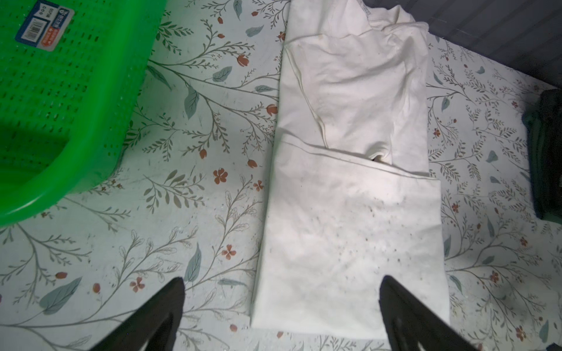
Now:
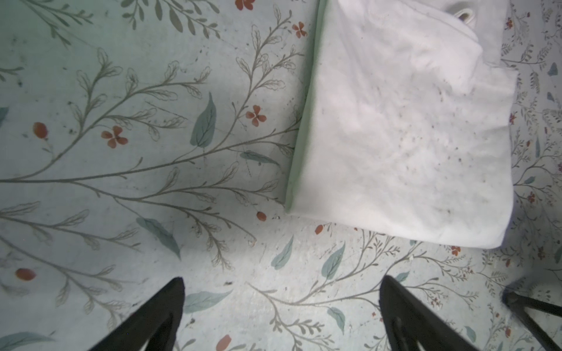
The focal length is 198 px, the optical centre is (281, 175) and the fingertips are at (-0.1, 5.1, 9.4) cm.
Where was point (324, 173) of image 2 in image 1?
[273, 297]
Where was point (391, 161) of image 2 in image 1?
[331, 274]
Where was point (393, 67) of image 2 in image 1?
[329, 199]
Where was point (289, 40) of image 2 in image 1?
[251, 194]
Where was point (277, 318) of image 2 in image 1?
out of view
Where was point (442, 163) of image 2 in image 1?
[381, 266]
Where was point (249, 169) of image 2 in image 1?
[224, 292]
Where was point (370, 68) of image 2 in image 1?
[309, 205]
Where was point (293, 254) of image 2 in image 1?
out of view
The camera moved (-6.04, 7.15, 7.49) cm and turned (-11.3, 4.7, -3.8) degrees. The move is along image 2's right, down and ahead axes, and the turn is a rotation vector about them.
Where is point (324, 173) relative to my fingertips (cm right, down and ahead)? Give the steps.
In image 1: (273, 297)
Lens distortion: small, but non-square pixels can throw off triangulation
Estimated depth ≈ 13.9 cm
Right of the camera = (x − centre x) × depth / focal length = (324 − 281) × 13.9 / 198 = 3.0 cm
Down from the camera = (y − centre y) × depth / focal length = (173 − 175) × 13.9 / 198 = -0.1 cm
From the fingertips = (right, down, depth) − fingertips = (3.0, -0.1, 13.9) − (-0.1, 5.1, 9.4) = (3.1, -5.2, 4.5) cm
Between the fingers? no
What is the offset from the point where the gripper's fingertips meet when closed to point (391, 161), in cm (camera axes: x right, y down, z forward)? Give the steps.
In image 1: (331, 274)
Lens distortion: small
Corrected for the turn = (331, 274) rotated by (11.3, -4.7, 3.8) degrees = (306, 230)
Disparity in x = 306 − 391 = -85 px
Pixels from centre = 306 − 281 = 25 px
Depth = (focal length × move right − pixels from centre × move ahead) / disparity = (198 × (-6.04) − 25 × 7.49) / (-85) = (-1195.92 − 187.25) / (-85) = -1383.17 / (-85) = 16.3 cm
Right of the camera = (x − centre x) × depth / focal length = (391 − 281) × 16.3 / 198 = 9.1 cm
Down from the camera = (y − centre y) × depth / focal length = (161 − 175) × 16.3 / 198 = -1.2 cm
From the fingertips = (right, down, depth) − fingertips = (9.1, -1.2, 16.3) − (-0.1, 5.1, 9.4) = (9.2, -6.3, 6.9) cm
Between the fingers? no
